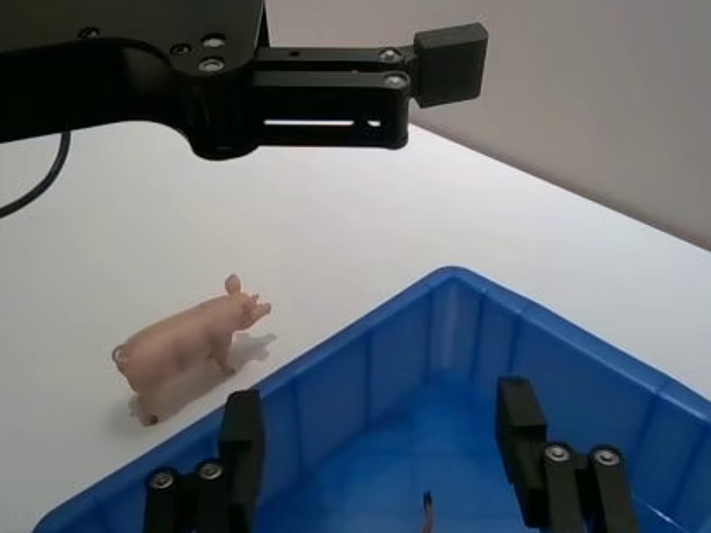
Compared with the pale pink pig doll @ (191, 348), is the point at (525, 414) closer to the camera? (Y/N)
Y

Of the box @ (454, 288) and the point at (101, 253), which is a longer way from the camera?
The point at (101, 253)

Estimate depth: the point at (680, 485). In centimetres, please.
30.9 cm

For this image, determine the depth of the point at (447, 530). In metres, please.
0.322 m

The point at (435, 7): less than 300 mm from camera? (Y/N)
N

